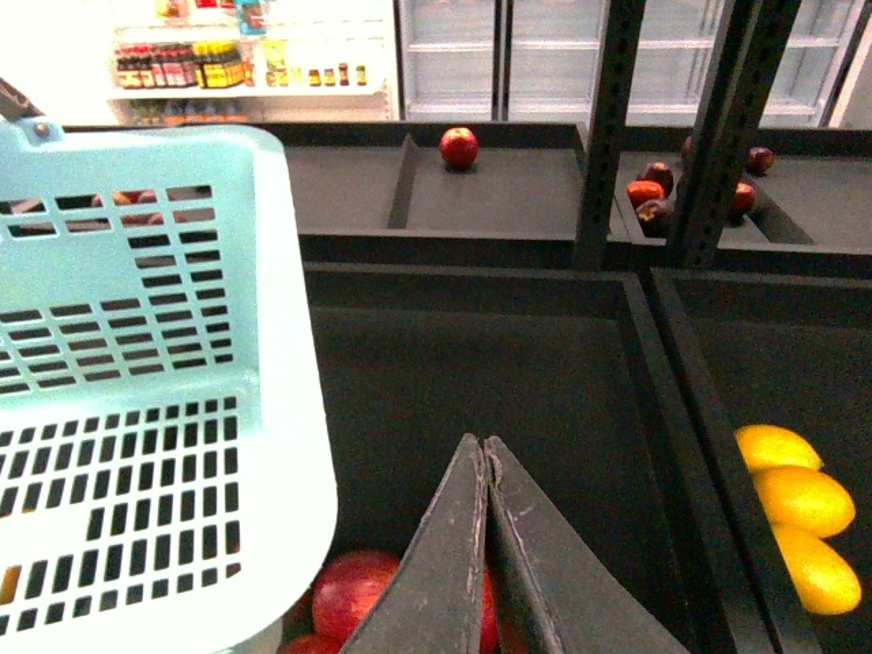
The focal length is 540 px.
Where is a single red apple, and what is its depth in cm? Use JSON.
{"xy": [461, 146], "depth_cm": 135.7}
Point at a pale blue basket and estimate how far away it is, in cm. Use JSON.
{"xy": [165, 203], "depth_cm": 31.9}
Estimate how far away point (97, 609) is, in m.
0.306
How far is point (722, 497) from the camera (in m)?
0.498
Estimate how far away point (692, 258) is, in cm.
81.5
